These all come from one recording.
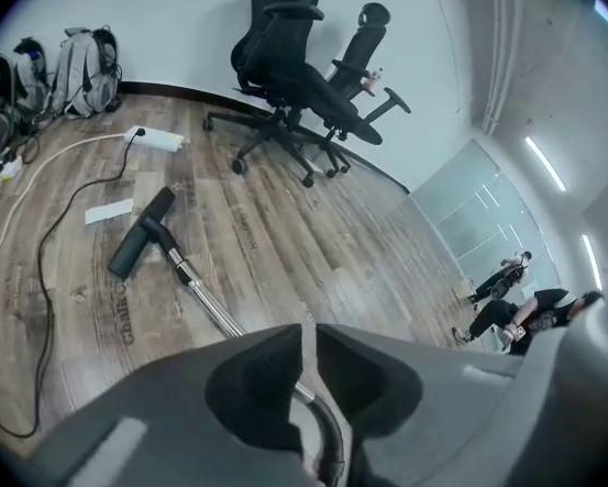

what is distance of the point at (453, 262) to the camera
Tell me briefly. 124.2 inches or so.
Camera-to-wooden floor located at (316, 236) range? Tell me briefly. Depth: 28.6 inches.
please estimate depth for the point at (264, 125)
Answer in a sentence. That's 30.9 inches.
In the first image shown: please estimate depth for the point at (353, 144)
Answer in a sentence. The depth is 81.2 inches.
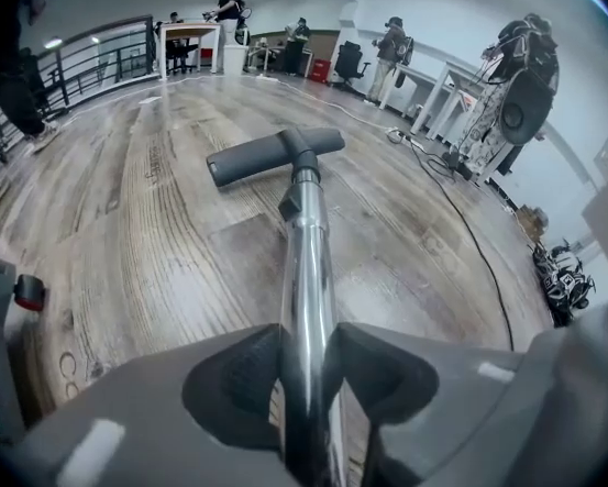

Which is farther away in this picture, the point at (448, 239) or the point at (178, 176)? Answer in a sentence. The point at (448, 239) sits farther back.
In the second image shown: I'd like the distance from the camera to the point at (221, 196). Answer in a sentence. It's about 9.1 inches away.
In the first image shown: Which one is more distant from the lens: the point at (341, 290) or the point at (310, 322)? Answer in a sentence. The point at (341, 290) sits farther back.
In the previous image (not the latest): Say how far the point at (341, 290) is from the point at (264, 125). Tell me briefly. Somewhere around 36.0 inches.
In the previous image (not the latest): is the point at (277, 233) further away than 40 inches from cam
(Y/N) N.
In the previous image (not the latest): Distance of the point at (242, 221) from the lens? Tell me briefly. About 21.4 inches.
